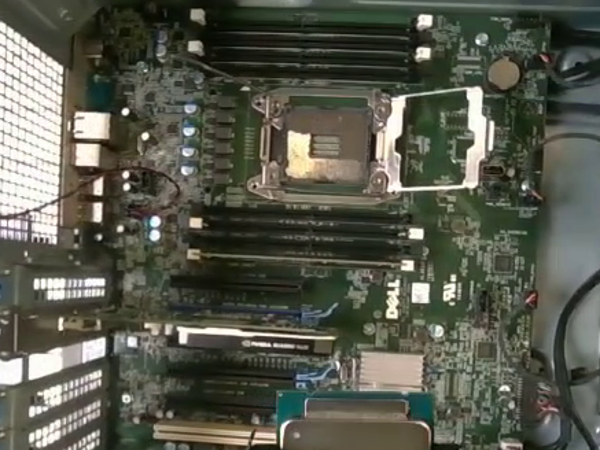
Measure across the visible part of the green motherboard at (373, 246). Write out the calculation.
Actual size ≈ 28.6 cm
Edges: (113, 240), (535, 251)
Size in the image = √((535 - 113)² + (251 - 240)²) = 422 px
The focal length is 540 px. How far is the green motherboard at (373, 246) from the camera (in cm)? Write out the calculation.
Distance = focal length · actual size / size in the image = 540 · 28.6 / 422 = 36.6 cm
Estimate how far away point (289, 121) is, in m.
0.362
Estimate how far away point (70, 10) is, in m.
0.305
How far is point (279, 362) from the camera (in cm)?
37.2
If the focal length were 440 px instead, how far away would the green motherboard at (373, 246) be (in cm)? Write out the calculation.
Distance = focal length · actual size / size in the image = 440 · 28.6 / 422 = 29.8 cm
